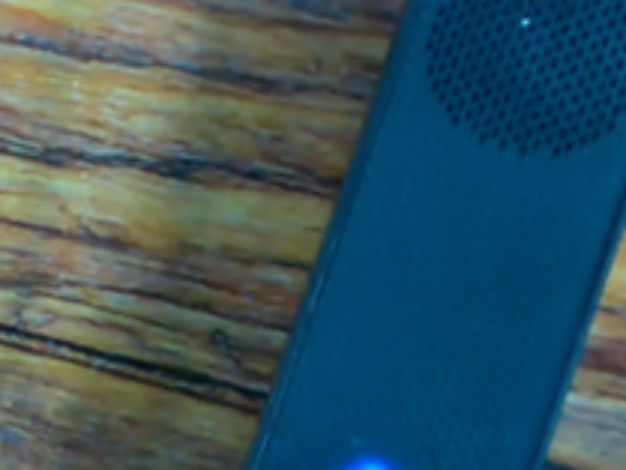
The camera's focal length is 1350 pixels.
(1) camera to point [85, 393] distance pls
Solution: 343 mm.
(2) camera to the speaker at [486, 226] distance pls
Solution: 297 mm.
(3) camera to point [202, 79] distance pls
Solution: 350 mm.
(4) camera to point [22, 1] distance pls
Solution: 345 mm.
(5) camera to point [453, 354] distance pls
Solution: 295 mm.
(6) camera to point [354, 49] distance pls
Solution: 355 mm.
